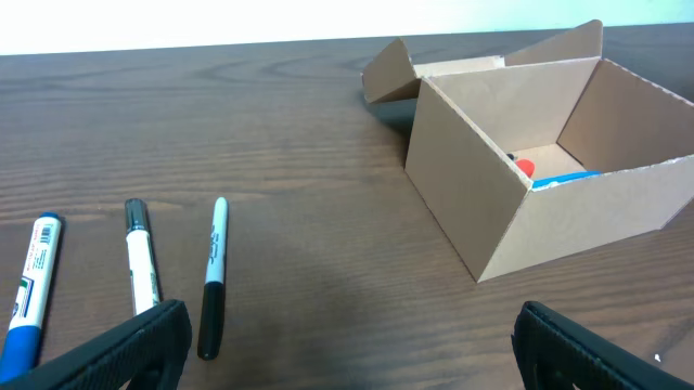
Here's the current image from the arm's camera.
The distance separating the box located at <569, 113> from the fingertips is 37.3 cm.
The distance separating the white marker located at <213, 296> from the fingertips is 17.1 cm.
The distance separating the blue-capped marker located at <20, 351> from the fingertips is 22.5 cm.
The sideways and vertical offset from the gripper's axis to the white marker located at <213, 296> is 9.1 cm to the left and 9.2 cm down.
